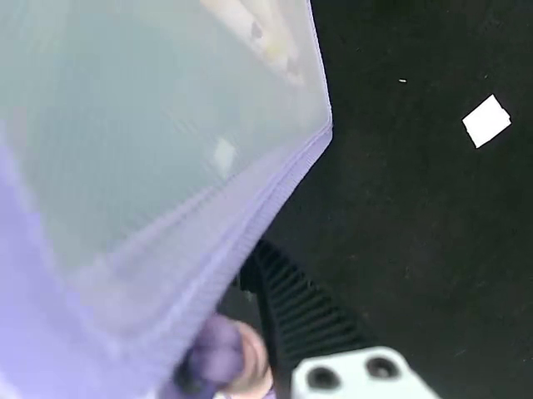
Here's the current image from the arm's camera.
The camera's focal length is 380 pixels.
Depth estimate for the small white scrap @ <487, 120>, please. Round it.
9 inches
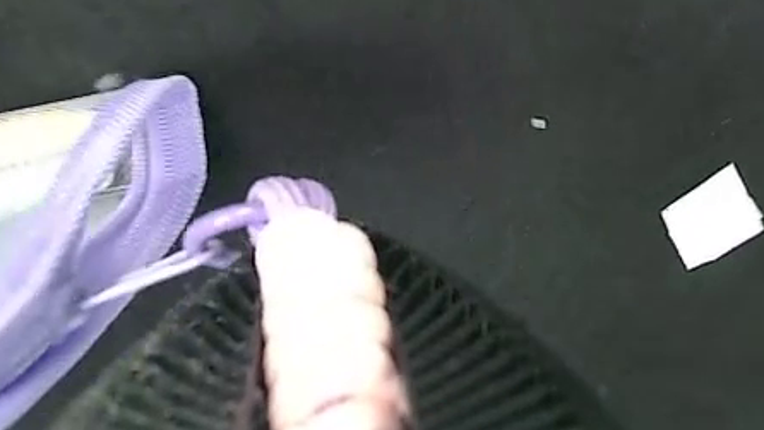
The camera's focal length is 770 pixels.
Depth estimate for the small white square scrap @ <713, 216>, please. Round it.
9 inches
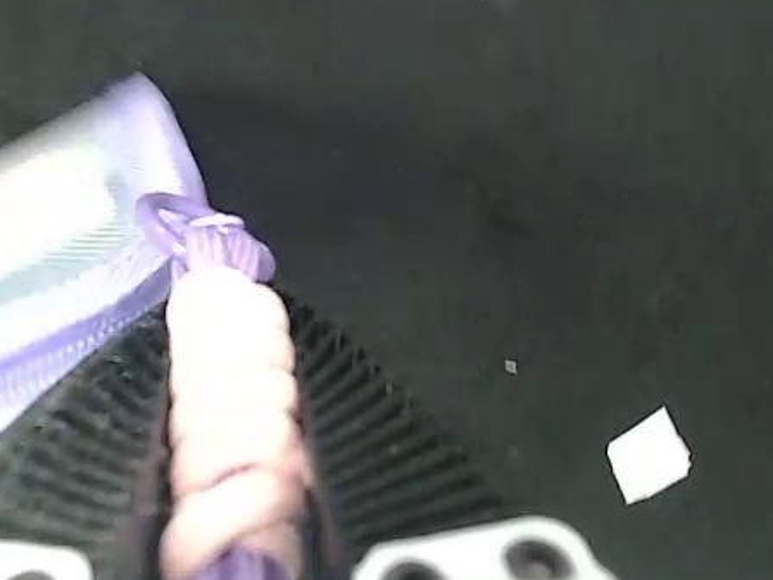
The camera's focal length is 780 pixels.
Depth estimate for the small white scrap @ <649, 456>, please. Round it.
10 inches
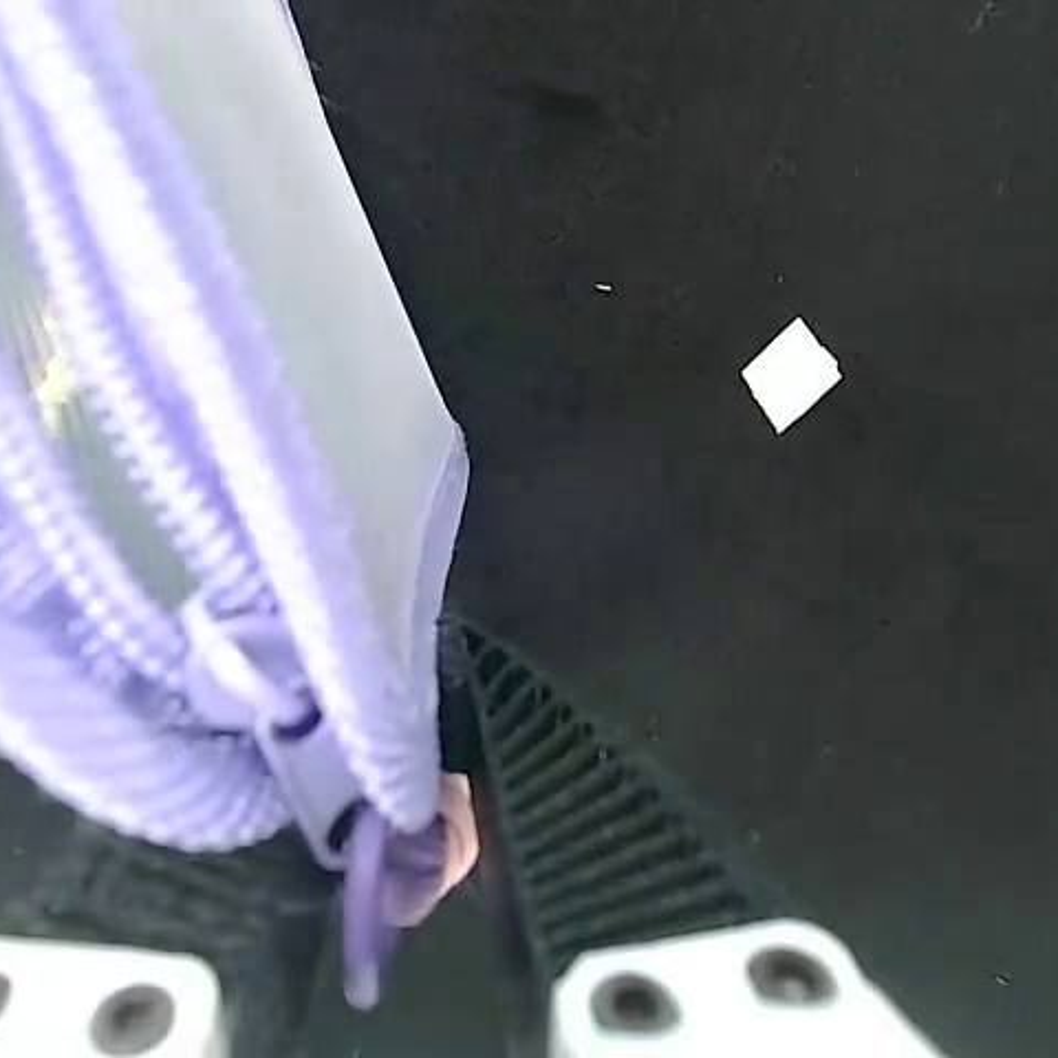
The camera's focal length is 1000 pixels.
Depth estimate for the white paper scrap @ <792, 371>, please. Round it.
11 inches
